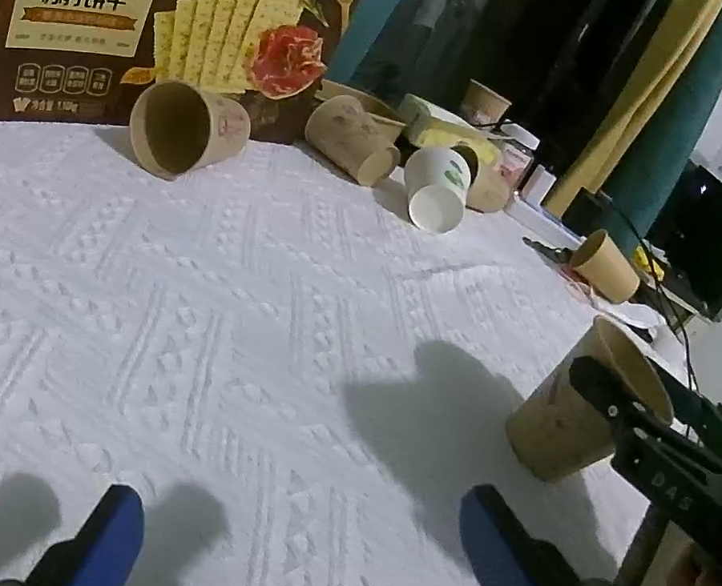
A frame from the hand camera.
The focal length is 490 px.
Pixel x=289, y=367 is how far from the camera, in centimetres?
It's about 24.2 centimetres away.
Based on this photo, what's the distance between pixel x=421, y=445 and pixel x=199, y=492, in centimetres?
12.1 centimetres or so.
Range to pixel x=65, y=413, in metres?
Maybe 0.158 metres.
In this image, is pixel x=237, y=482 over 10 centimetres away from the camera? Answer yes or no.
yes
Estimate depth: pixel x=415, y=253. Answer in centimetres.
43.1 centimetres or so.
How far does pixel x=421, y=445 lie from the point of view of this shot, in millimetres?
Looks like 244 millimetres.
